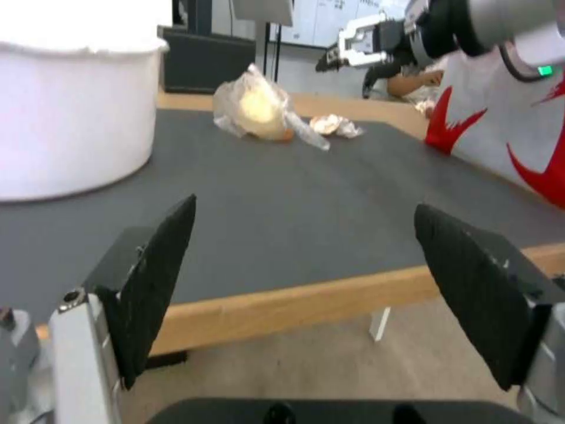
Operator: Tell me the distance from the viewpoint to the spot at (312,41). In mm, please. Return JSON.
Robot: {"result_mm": 2897}
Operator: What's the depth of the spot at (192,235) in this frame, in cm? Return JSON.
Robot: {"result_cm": 21.7}
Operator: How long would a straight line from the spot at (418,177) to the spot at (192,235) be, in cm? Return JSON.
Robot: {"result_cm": 30.9}
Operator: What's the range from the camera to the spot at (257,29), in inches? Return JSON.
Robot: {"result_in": 108.1}
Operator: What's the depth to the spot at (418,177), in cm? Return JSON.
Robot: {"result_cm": 38.6}
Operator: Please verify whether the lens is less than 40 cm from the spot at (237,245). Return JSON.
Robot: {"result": true}
